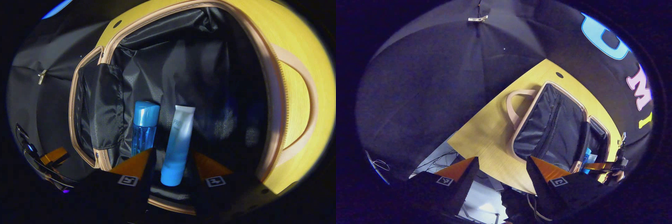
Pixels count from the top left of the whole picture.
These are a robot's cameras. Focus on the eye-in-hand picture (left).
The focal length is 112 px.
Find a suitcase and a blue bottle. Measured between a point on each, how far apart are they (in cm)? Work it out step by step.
Suitcase: pixel (190, 62), depth ≈ 15.1 cm
Blue bottle: pixel (145, 129), depth ≈ 14.8 cm
Gap in the image plane ≈ 12.7 cm
Depth gap = 15.1 − 14.8 = 0.3 cm
Total distance = √(gap in the image plane² + depth gap²) = √(12.7² + 0.3²) = 12.7 cm
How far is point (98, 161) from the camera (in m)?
0.152
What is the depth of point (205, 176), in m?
0.070
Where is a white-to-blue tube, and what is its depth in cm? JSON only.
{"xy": [178, 145], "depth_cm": 12.0}
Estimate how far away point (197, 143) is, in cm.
13.7
